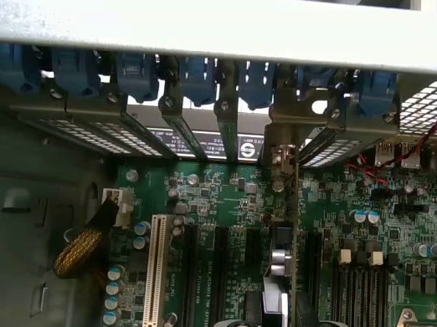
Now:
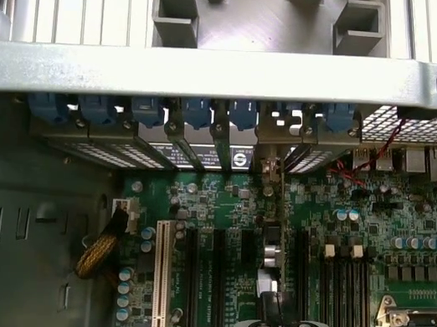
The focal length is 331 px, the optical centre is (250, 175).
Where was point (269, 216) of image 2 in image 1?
[278, 214]
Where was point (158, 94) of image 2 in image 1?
[146, 51]
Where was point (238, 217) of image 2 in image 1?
[243, 214]
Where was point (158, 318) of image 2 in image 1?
[149, 324]
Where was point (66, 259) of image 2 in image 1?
[43, 256]
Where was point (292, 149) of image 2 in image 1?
[311, 137]
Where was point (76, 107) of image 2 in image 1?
[51, 75]
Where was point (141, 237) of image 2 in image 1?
[134, 233]
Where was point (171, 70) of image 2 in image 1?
[163, 18]
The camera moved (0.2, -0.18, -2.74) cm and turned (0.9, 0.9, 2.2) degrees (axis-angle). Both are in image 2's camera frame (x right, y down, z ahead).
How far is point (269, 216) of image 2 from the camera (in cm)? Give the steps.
Match in image 1: (278, 214)
Lens distortion: small
Corrected for the turn = (278, 214) rotated by (-0.9, -0.9, -2.2) degrees = (274, 218)
Parallax in x = 274 − 269 = 5 px, too small to triangulate
Estimated depth ≈ 25.5 cm
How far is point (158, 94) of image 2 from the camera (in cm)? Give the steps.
Match in image 1: (146, 51)
Lens distortion: small
Corrected for the turn = (146, 51) rotated by (-0.9, -0.9, -2.2) degrees = (136, 60)
Parallax in y = 60 − 94 = -34 px
Pixels from centre = 60 − 175 = -115 px
Depth = (focal length × move down − pixels from centre × move ahead) / parallax = (331 × (-0.18) − (-115) × (-2.74)) / (-34) = (-59.58 − 315.1) / (-34) = -374.68 / (-34) = 11.0 cm
